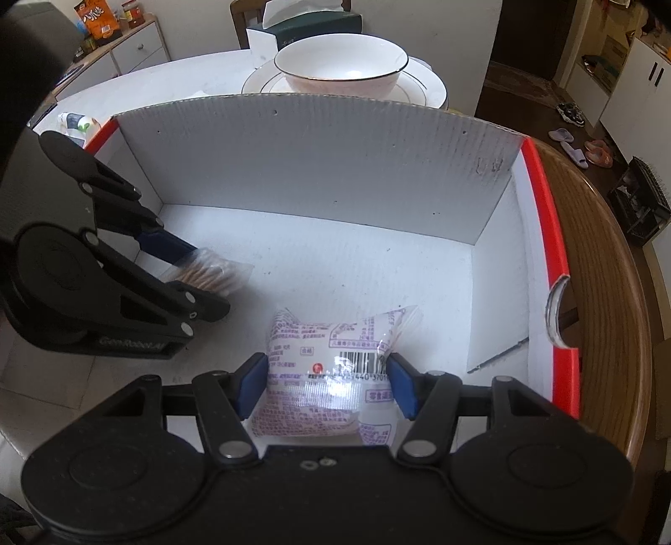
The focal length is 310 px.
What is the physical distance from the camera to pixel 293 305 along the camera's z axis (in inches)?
8.19

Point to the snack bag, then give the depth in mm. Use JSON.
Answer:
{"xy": [331, 372], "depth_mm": 123}

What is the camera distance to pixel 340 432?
120 mm

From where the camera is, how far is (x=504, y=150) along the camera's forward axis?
5.57 inches

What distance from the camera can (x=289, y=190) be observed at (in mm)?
217

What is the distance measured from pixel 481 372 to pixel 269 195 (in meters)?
0.19

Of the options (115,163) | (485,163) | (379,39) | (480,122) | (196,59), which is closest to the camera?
(480,122)

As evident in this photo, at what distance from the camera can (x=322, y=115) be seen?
0.513 ft

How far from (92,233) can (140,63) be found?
4.122 feet

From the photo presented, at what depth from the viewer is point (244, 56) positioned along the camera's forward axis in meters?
0.41

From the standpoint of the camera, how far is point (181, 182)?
0.747ft

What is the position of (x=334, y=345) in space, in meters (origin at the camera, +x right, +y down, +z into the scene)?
(0.002, 0.024, 0.128)

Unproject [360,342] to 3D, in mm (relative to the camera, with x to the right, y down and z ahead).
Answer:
(13, 23, 127)

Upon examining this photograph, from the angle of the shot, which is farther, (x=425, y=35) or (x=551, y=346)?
(x=425, y=35)

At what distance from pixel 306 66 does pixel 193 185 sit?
6.12 inches

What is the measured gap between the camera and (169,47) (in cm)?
90.4

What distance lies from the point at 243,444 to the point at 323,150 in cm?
16.9

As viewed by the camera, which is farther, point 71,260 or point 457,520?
point 71,260
